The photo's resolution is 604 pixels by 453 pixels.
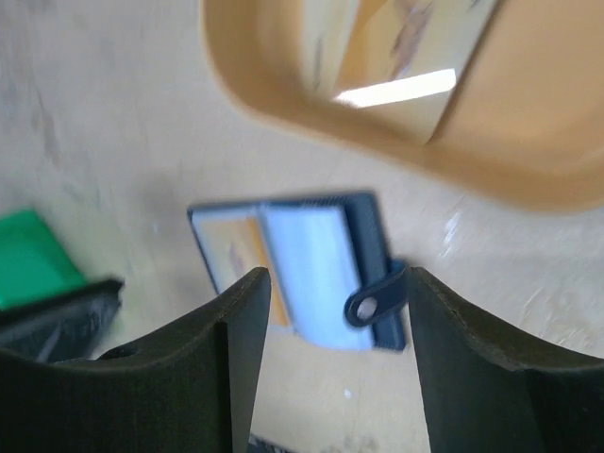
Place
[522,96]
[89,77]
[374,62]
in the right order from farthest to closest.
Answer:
[89,77]
[374,62]
[522,96]

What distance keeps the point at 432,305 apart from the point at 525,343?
0.102 ft

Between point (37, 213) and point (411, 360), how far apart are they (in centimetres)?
46.1

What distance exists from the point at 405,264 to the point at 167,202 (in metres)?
0.204

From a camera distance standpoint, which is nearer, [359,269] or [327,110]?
[327,110]

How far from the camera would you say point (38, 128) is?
1.380ft

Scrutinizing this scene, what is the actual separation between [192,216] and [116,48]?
129 millimetres

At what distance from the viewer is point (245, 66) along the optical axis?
204 mm

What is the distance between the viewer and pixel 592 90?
14.4cm

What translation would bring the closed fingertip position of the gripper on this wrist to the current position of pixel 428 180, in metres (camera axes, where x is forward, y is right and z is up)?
(0.050, 0.050, 0.040)

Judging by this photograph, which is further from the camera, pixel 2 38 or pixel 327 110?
pixel 2 38

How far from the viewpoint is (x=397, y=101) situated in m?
0.187

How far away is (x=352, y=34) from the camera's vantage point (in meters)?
0.184

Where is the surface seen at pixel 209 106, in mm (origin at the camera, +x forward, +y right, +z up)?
(270, -58, 77)

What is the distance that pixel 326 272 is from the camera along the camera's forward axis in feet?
0.812

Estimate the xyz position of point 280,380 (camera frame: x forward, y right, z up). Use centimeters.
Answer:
(34.6, -1.7, -13.0)

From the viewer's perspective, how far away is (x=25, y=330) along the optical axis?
0.257 m

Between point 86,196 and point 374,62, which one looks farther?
point 86,196

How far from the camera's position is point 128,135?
1.099 feet

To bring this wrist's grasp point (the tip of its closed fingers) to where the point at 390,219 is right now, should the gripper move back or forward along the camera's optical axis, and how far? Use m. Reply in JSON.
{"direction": "forward", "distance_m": 0.072}

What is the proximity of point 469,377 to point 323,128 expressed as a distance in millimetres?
129

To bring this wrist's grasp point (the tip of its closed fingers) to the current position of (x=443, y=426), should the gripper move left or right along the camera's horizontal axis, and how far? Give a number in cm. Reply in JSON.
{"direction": "right", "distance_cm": 2.0}

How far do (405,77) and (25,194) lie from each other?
48.5cm

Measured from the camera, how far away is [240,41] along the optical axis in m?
0.203

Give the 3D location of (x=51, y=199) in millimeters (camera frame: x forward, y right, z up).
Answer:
(467, -268, 29)

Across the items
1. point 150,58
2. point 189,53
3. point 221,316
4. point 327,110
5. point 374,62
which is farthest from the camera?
point 150,58

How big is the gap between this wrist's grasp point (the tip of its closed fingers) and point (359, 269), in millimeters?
86
